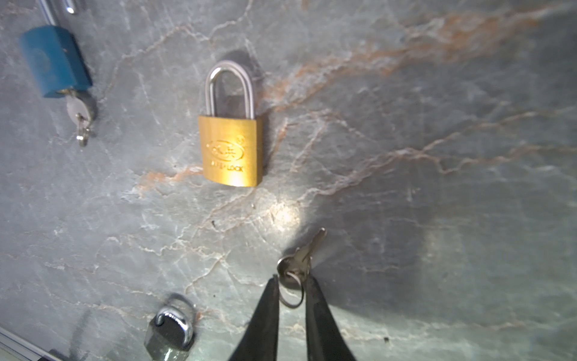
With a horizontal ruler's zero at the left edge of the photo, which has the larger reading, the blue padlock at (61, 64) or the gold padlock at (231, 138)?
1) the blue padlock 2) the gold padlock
2)

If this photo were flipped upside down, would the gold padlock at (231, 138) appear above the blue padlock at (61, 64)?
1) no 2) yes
2)

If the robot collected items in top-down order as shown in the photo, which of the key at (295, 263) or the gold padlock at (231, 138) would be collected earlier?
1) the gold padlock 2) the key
1)

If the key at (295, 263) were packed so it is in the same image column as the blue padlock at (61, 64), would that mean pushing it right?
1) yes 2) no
2)

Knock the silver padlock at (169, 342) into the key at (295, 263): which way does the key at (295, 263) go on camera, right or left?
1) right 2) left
1)

